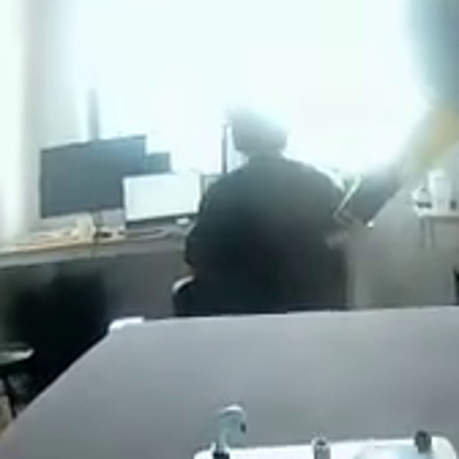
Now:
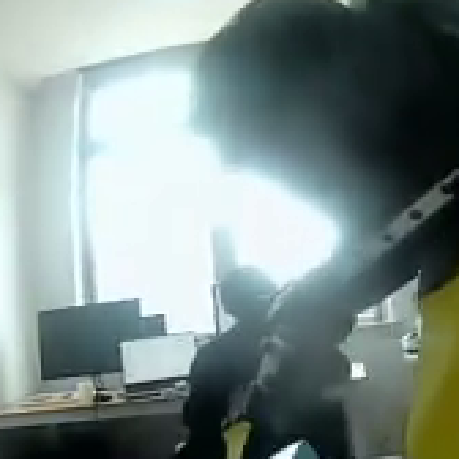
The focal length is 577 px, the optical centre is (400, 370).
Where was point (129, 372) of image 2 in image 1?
[131, 209]
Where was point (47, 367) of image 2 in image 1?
[47, 204]
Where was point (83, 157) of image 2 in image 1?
out of view
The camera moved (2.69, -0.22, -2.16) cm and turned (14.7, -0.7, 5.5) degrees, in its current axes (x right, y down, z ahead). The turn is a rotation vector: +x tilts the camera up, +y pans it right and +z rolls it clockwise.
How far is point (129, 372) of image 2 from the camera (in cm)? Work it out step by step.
In image 1: (131, 209)
Lens distortion: too large to triangulate
Estimated depth ≈ 207.0 cm
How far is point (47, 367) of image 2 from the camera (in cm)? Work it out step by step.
In image 1: (47, 204)
Lens distortion: too large to triangulate
Estimated depth ≈ 228.7 cm
